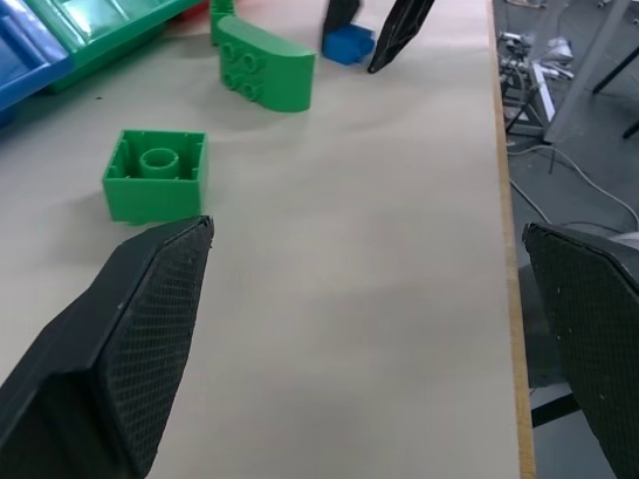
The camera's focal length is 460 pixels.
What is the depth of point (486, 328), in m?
0.155
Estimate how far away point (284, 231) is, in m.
0.175
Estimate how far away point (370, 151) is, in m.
0.225
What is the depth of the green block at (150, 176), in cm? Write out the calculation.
Actual span ≈ 3.3 cm
Opposite edges: (103, 176), (206, 176)
Span in pixels = 206 − 103 = 103 px
Distance = focal length × actual span / span in pixels = 460 × 3.3 / 103 = 14.7 cm
